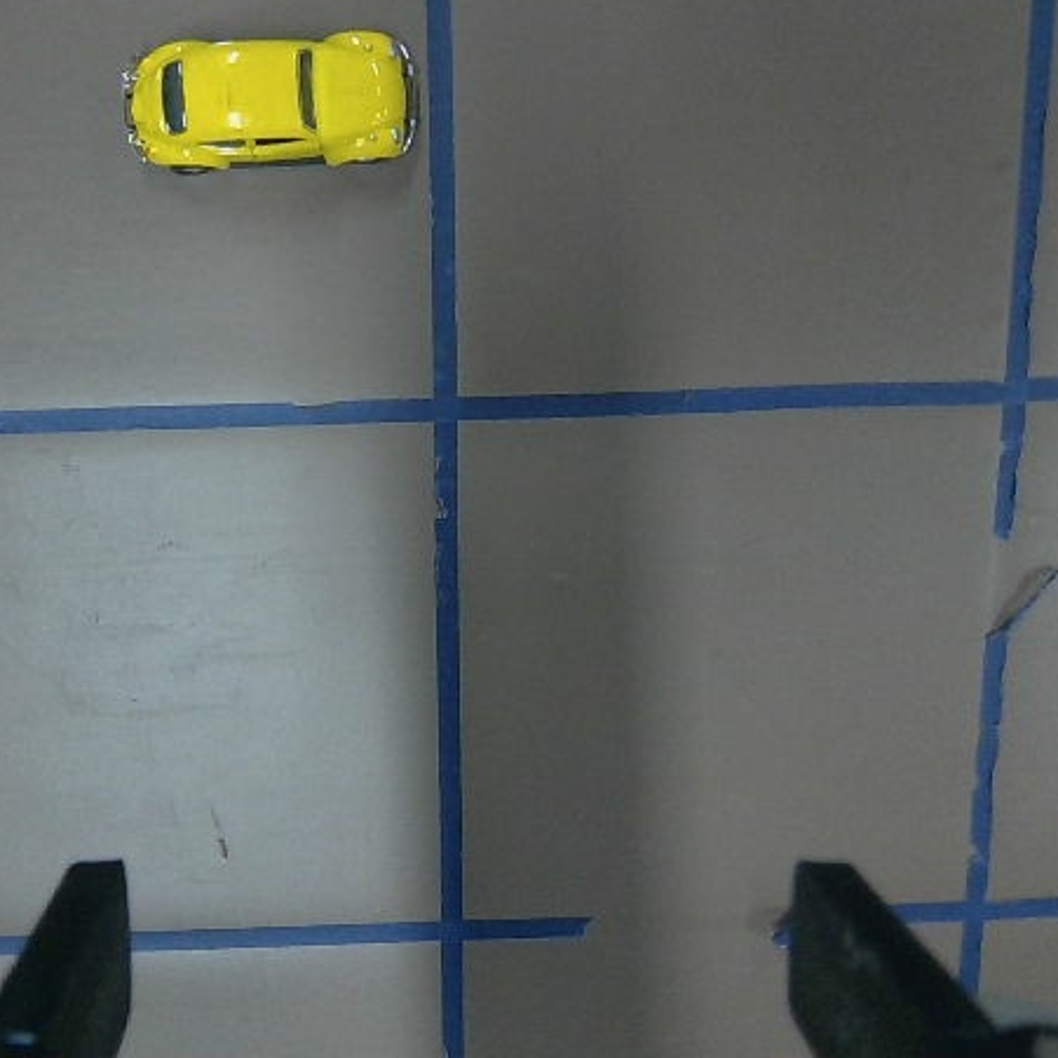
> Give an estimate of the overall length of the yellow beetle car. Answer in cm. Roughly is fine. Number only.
11
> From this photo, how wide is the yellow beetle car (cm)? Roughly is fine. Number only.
4
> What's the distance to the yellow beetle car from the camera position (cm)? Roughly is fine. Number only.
41
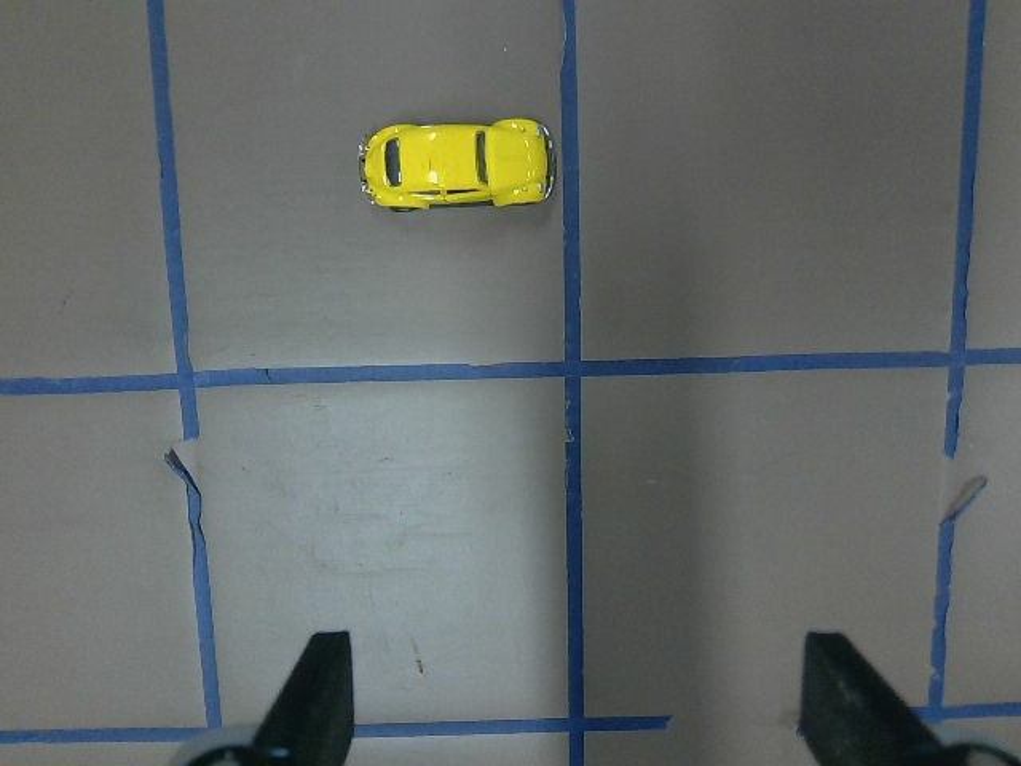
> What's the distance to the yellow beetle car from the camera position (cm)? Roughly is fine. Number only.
42
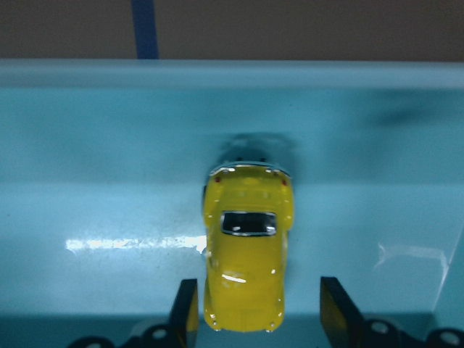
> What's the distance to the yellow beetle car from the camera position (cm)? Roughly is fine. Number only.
15
